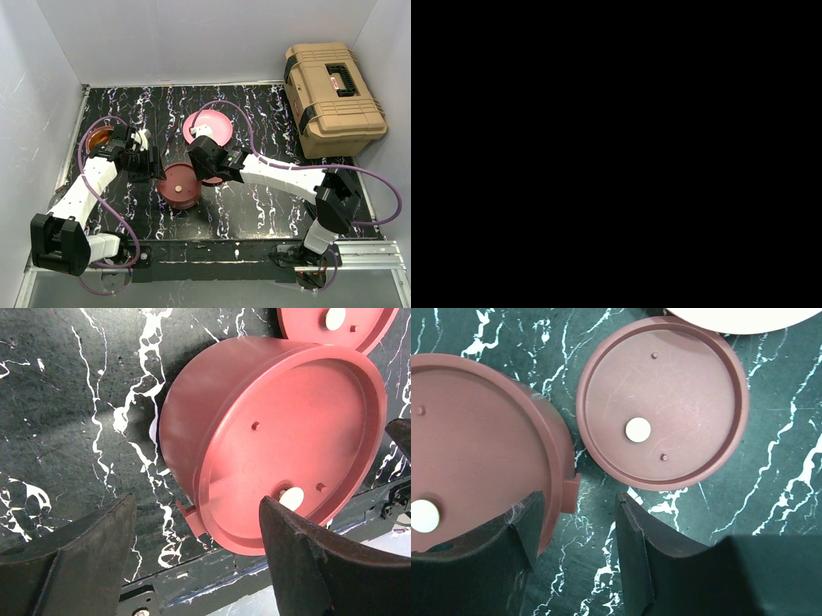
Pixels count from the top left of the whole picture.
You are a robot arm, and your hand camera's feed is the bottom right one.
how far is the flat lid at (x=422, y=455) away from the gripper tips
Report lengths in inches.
It measures 4.1 in.
